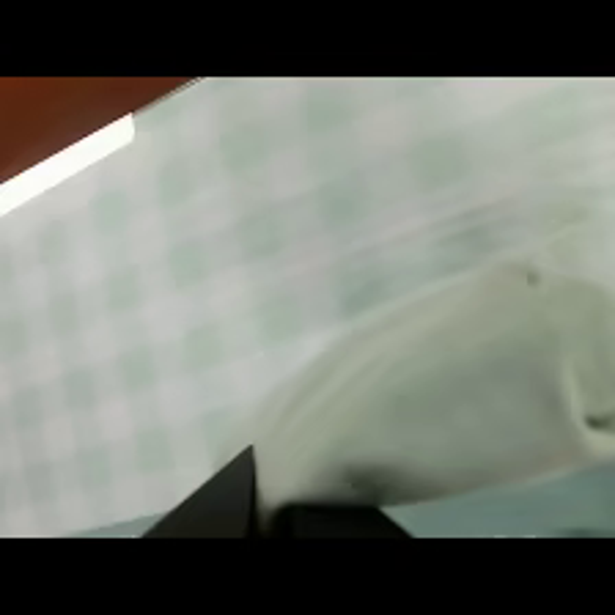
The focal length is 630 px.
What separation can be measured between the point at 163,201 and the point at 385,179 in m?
0.22

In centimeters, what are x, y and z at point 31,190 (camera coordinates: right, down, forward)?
(-25.5, -16.4, 68.3)

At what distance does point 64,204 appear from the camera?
66.3 cm

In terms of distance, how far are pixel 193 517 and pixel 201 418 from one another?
454 millimetres

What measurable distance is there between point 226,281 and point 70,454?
256 millimetres

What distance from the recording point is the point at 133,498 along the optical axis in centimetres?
62.4

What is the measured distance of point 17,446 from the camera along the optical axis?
2.270ft

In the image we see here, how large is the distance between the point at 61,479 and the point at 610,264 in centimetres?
54.5

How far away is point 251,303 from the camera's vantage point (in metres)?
0.57

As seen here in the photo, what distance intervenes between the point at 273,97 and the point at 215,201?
105 millimetres

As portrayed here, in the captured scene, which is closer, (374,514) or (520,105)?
(374,514)

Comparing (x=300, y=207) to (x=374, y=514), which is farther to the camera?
(x=300, y=207)

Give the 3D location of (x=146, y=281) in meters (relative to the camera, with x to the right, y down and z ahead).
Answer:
(-0.118, -0.059, 0.618)

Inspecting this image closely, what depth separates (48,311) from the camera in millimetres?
673

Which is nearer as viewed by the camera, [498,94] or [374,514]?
[374,514]

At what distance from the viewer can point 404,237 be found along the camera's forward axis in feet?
1.66

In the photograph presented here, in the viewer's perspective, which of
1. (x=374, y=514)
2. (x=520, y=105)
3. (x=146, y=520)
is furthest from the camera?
(x=146, y=520)

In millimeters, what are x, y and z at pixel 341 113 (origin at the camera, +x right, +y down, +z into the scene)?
(63, -192, 529)

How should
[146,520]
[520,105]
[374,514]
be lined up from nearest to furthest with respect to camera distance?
[374,514] → [520,105] → [146,520]

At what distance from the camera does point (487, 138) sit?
1.564 ft

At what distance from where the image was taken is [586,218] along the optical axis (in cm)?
44.5

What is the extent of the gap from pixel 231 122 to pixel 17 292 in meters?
0.30

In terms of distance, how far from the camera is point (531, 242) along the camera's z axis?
0.46m
